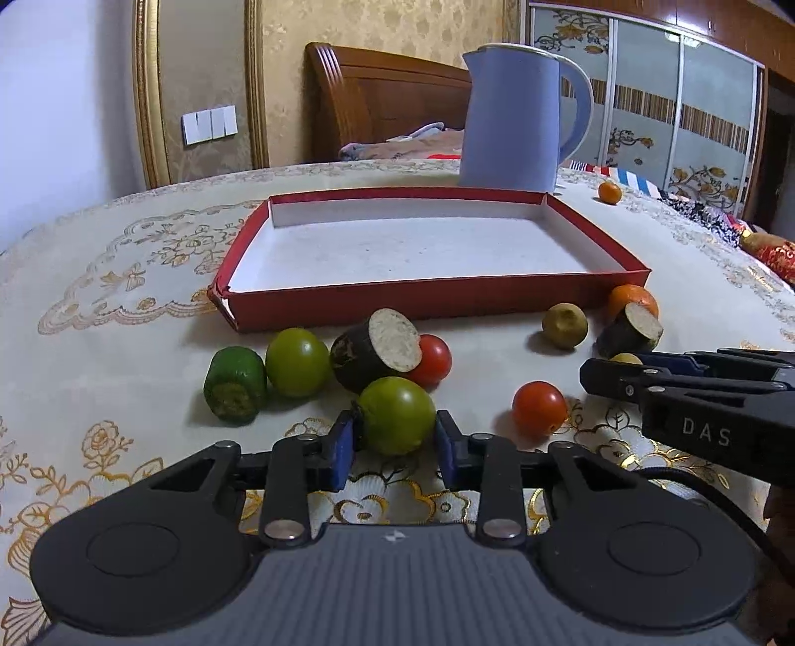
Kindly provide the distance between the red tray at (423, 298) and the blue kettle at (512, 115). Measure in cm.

36.8 cm.

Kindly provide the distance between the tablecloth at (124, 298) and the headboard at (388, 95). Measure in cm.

143.0 cm.

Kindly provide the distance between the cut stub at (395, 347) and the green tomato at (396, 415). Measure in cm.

4.2 cm.

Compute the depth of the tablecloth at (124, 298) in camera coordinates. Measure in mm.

261 mm.

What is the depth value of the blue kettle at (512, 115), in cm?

42.7 cm.

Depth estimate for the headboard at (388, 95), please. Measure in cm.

131.6 cm.

